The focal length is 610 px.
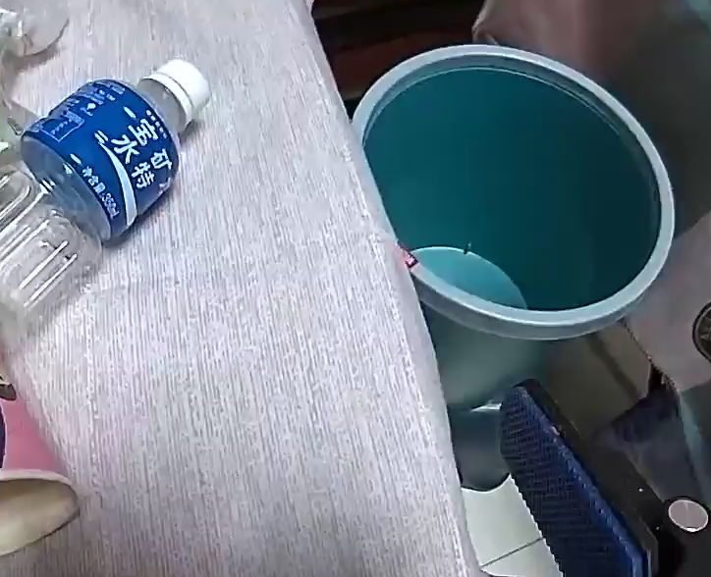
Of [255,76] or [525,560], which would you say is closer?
[255,76]

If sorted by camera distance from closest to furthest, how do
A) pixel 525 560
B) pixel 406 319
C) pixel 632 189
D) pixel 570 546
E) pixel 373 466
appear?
pixel 570 546
pixel 373 466
pixel 406 319
pixel 632 189
pixel 525 560

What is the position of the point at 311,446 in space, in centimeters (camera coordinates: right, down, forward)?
(-1.6, 6.2, 23.1)

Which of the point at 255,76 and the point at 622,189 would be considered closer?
the point at 255,76

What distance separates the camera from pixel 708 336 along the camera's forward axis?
39.3 cm

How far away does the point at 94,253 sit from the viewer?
0.241 metres

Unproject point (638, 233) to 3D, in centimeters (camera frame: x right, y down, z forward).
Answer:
(20.9, -3.5, 40.8)

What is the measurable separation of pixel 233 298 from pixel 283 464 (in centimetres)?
7.5

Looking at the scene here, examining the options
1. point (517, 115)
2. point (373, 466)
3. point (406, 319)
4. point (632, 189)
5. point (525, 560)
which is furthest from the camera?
point (525, 560)

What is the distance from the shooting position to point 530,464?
10.1 cm

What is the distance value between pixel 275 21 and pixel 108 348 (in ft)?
0.740

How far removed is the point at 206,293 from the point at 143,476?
3.29 inches

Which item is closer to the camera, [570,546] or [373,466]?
[570,546]

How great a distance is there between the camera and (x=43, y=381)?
230mm

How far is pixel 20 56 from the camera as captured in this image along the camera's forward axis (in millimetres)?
320

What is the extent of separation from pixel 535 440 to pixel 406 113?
15.30 inches

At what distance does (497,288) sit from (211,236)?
1.373 ft

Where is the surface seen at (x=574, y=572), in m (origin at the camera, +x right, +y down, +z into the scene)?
(0.035, 0.044, 0.083)

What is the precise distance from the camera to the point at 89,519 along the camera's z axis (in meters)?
0.207

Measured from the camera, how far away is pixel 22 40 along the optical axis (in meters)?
0.286

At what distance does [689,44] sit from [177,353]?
391mm

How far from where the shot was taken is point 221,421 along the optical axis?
23.2 centimetres

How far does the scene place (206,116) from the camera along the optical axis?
1.001 feet
